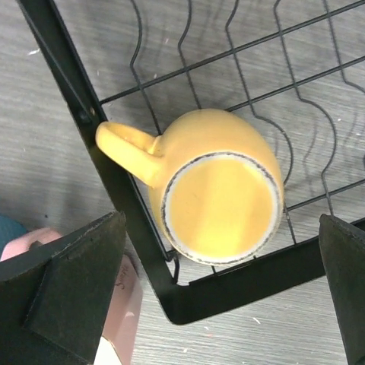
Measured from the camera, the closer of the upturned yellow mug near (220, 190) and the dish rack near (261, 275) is the upturned yellow mug.
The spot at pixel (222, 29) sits 243 mm from the camera.
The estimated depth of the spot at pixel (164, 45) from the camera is 251 mm.
